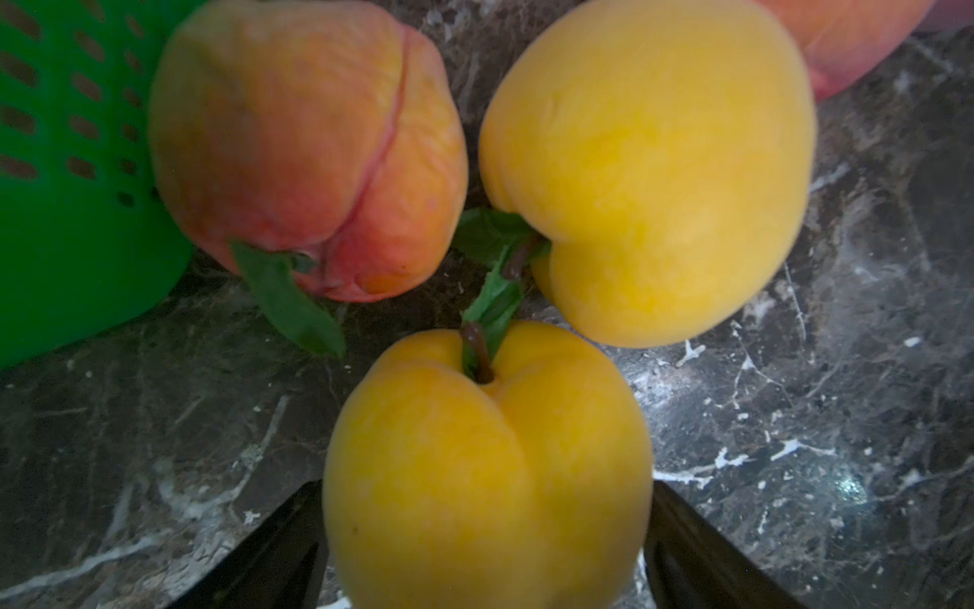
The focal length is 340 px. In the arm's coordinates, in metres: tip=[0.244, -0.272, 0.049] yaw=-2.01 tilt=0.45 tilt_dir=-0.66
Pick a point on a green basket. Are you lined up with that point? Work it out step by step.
Green basket: at (96, 250)
Where the gripper would land: (483, 496)
Gap right in the picture ≈ -0.087 m
Gap up in the picture ≈ 0.063 m
Picture right, in the arm's axes = (cos(yaw), sin(yaw)) = (cos(-2.01), sin(-2.01)) = (-0.425, -0.905)
Picture up, in the arm's axes = (-sin(yaw), cos(yaw)) = (0.905, -0.425)
Move = gap right * picture right + gap up * picture up = -0.087 * (-0.425, -0.905) + 0.063 * (0.905, -0.425) = (0.094, 0.052) m
Target = tip + move = (0.244, -0.272) + (0.094, 0.052) = (0.338, -0.220) m
Length of the move = sqrt(0.094^2 + 0.052^2) = 0.107 m
Lined up (within 0.02 m)? 0.107 >= 0.02, so no
